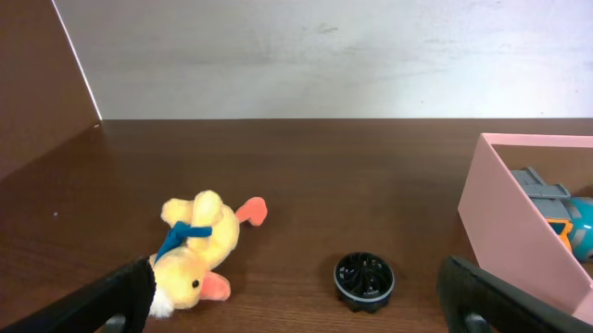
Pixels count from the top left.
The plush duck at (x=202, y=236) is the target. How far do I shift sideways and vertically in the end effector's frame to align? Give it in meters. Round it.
Left: 0.08 m / down: 0.10 m.
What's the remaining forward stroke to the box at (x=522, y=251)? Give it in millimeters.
~101 mm.
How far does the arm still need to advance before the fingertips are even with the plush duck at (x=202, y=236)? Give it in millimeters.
~137 mm.
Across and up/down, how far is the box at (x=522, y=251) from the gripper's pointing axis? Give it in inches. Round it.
Right: 7 in / down: 3 in.
